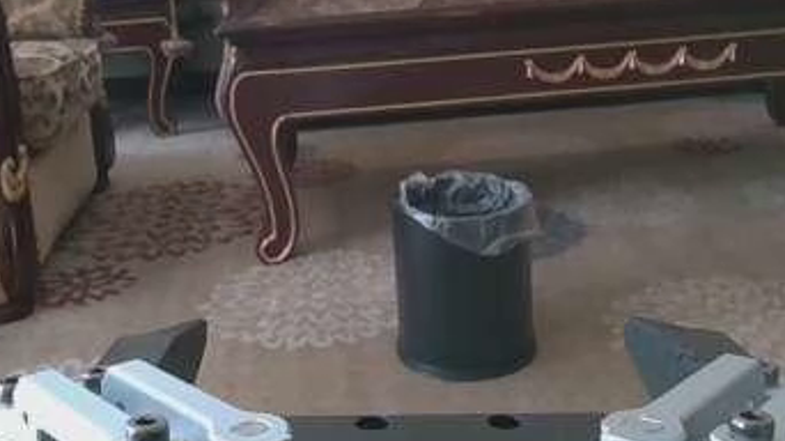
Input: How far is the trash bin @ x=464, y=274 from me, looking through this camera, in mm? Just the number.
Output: 1337
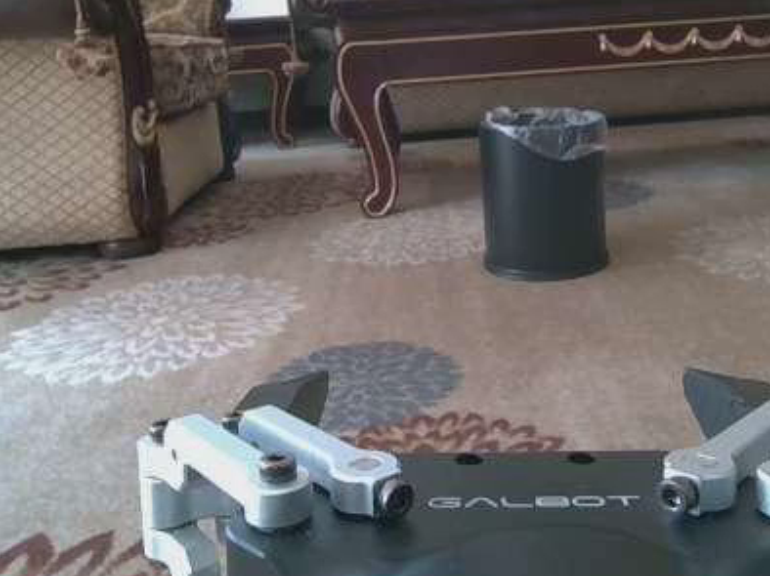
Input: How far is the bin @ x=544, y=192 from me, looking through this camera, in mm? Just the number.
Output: 1267
